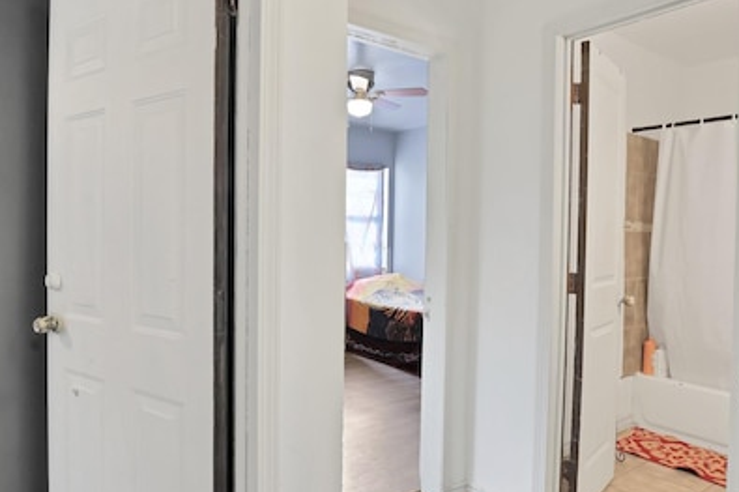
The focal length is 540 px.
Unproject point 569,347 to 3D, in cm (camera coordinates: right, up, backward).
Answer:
(88, -45, -254)

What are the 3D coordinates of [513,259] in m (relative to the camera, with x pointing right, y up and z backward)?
(0.66, -0.06, -2.62)

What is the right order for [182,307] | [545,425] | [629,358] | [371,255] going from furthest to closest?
1. [371,255]
2. [629,358]
3. [545,425]
4. [182,307]

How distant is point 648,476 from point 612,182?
1.62 metres

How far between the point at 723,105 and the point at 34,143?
14.9 feet

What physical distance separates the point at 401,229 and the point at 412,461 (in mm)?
4894

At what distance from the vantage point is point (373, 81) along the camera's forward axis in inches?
195

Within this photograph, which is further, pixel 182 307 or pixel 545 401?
pixel 545 401

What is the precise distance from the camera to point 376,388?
455 centimetres

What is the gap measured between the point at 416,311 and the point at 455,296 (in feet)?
8.17

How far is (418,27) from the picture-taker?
8.27ft

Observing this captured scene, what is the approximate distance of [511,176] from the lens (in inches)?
104

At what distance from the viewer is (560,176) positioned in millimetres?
2484

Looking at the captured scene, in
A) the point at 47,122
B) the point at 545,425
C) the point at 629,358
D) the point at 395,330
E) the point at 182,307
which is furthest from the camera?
the point at 395,330

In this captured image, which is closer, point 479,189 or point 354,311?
point 479,189

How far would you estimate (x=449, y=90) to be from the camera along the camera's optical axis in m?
2.66

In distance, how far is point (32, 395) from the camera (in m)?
2.05

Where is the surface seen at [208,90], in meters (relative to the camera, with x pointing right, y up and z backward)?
(-0.43, 0.41, -1.40)

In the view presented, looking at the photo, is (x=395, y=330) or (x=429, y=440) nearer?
(x=429, y=440)

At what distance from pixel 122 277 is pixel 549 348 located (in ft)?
5.91

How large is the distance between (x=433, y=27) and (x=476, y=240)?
3.43 ft

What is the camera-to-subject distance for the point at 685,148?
402 centimetres

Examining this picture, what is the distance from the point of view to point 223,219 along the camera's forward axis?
1385 mm
